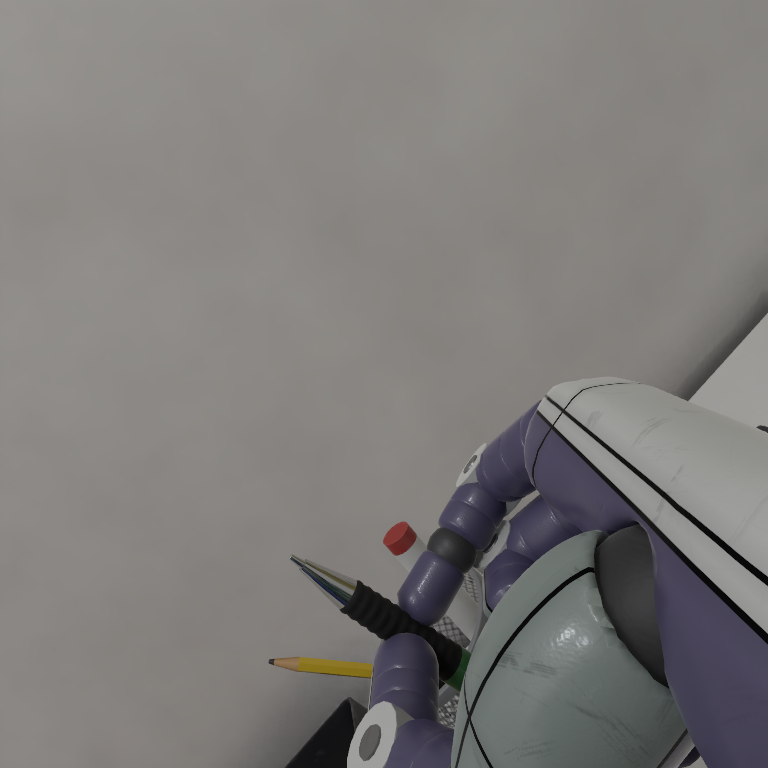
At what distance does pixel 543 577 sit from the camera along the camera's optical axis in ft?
0.269

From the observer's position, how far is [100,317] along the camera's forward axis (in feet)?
1.100

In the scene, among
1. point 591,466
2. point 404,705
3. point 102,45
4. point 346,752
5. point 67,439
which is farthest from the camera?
point 346,752

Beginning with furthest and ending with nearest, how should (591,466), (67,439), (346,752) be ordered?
(346,752) → (67,439) → (591,466)

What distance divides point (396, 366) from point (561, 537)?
0.780 ft

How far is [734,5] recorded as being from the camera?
0.351 metres

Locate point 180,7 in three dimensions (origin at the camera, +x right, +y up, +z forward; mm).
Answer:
(-107, 198, 303)

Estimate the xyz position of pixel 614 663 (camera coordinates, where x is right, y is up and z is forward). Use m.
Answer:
(0.029, -0.035, 0.071)

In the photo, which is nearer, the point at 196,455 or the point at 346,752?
the point at 196,455

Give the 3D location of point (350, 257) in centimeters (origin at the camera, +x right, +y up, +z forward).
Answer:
(-2.0, 7.7, 35.1)

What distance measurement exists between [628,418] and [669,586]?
0.115 ft

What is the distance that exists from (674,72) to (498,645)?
0.391 meters

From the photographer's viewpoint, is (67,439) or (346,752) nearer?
(67,439)

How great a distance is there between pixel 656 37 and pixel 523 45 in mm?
85

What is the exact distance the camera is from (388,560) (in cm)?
40.9

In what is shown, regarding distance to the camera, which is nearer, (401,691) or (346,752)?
(401,691)

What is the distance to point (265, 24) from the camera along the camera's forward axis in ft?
1.021

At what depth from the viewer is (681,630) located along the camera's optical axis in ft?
0.205

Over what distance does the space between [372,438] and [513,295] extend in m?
0.131

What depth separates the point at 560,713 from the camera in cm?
7.4

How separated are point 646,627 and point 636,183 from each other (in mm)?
361

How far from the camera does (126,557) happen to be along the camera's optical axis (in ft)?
1.232

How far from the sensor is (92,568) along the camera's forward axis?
373 millimetres
